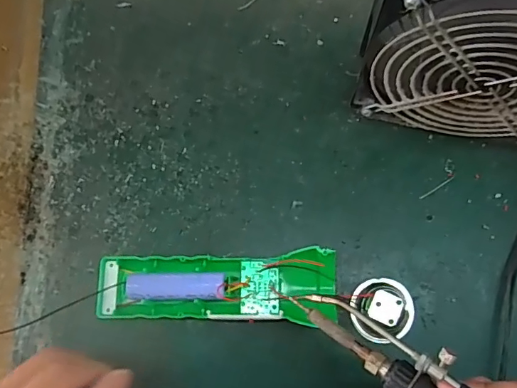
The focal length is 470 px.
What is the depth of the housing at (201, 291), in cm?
31.8
